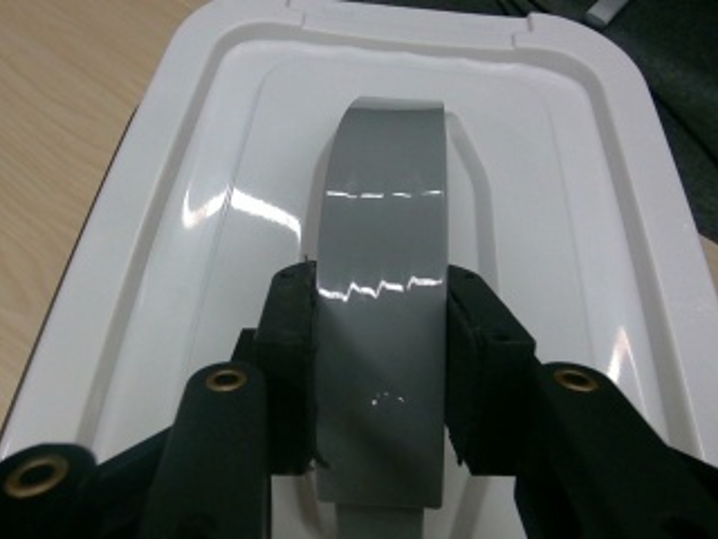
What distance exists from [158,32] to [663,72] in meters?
1.441

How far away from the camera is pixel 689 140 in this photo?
1288mm

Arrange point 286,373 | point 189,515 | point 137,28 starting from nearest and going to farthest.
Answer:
point 189,515, point 286,373, point 137,28

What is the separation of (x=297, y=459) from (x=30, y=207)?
34.8 centimetres

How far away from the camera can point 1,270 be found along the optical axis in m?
0.311

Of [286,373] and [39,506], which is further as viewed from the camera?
[286,373]

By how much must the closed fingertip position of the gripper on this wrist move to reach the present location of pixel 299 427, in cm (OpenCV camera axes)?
(-1.1, 1.8, -3.9)

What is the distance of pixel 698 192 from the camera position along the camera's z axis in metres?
1.221

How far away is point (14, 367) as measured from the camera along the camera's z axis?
29.0 centimetres

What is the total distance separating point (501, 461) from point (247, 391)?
0.042 metres

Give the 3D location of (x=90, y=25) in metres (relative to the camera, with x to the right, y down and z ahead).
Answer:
(-0.232, -0.211, 0.406)

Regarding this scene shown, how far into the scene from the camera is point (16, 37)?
389 mm

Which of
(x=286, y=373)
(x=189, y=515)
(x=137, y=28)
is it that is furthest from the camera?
(x=137, y=28)

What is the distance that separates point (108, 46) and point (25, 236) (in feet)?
0.606

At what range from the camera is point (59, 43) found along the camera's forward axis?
39.2 centimetres

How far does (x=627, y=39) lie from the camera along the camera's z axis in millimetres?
1424

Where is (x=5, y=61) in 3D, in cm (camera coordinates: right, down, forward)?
(-28.7, -16.9, 37.7)

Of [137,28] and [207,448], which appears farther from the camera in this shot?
[137,28]

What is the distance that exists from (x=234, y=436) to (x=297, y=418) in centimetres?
1.8

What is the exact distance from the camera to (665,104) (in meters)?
1.336

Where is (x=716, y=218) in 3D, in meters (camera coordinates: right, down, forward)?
(0.842, -0.119, 1.193)

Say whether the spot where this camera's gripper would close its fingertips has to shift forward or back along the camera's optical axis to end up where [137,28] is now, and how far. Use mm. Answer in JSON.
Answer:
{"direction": "forward", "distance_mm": 299}

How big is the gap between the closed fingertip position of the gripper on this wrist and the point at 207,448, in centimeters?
6.3

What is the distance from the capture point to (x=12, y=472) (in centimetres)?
5.4
